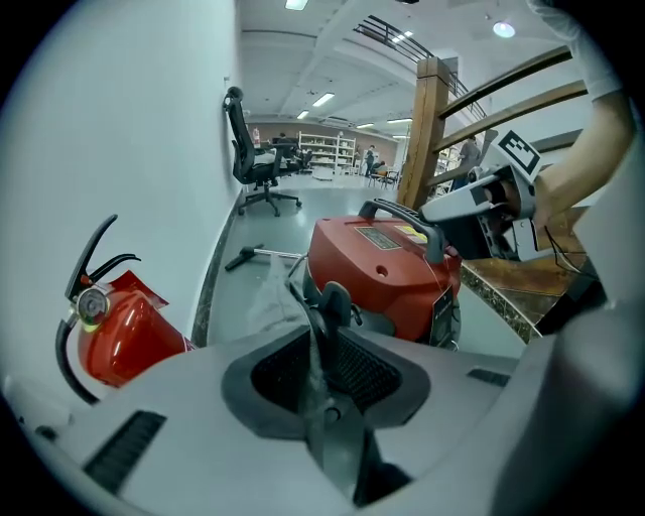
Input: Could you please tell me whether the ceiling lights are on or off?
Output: They are on
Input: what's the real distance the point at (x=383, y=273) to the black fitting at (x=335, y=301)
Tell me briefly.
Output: 5.3 cm or so.
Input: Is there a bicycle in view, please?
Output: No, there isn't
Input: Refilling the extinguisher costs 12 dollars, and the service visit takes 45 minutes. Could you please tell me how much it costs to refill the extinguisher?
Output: 12 dollars
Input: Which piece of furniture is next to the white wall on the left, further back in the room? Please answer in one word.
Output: Chair
